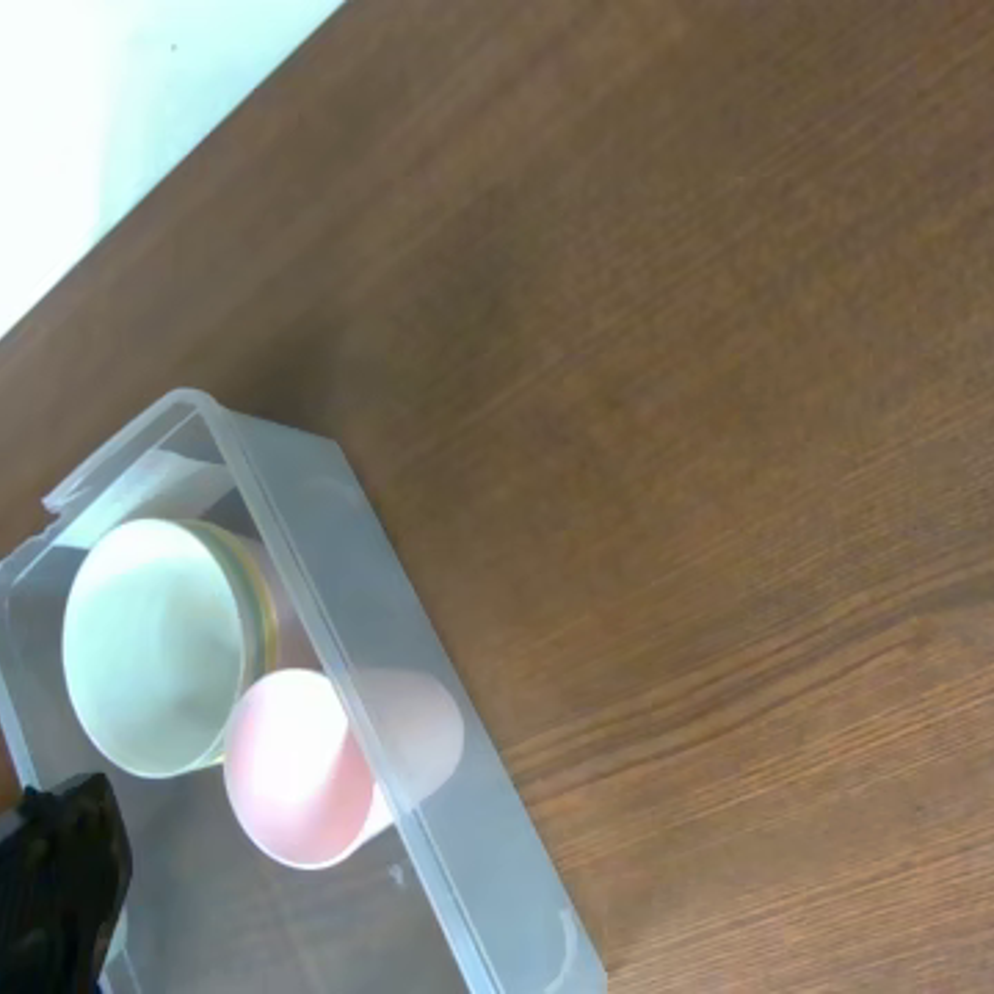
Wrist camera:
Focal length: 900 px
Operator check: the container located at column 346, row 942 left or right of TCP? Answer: left
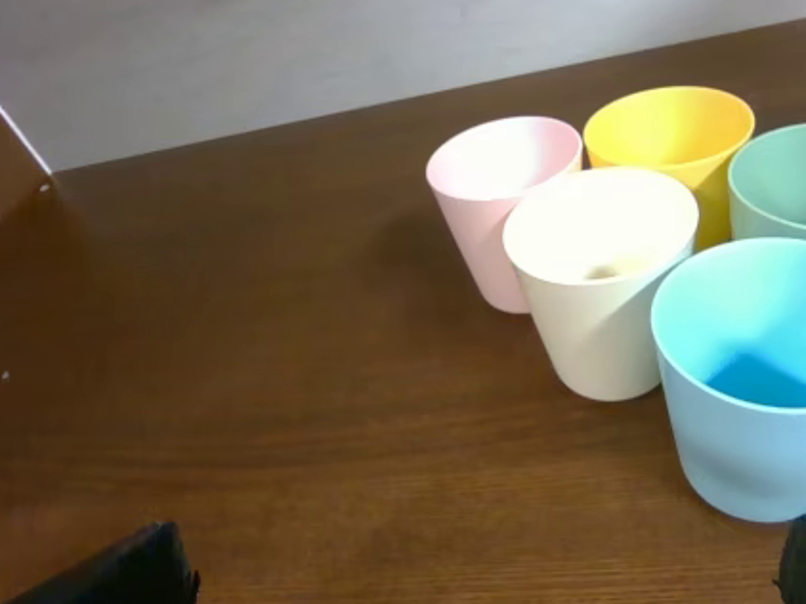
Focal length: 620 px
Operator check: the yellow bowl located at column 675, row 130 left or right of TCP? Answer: right
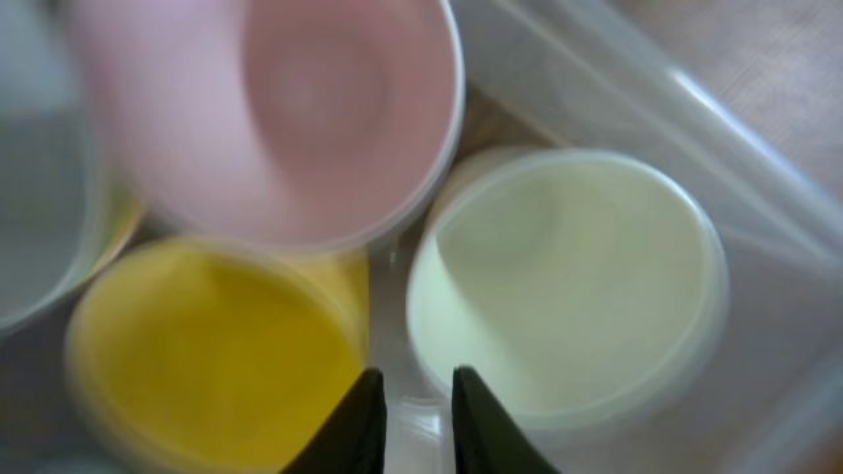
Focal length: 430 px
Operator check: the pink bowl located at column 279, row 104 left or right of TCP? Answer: left
